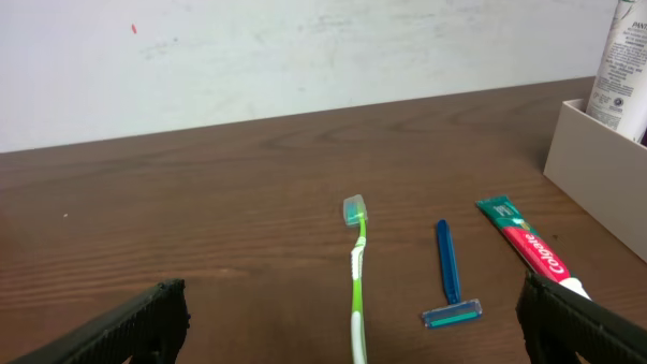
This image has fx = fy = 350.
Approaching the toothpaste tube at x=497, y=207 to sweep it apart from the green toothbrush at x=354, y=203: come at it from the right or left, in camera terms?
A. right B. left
B
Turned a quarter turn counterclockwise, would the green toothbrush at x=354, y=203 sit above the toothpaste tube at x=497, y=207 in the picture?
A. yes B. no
B
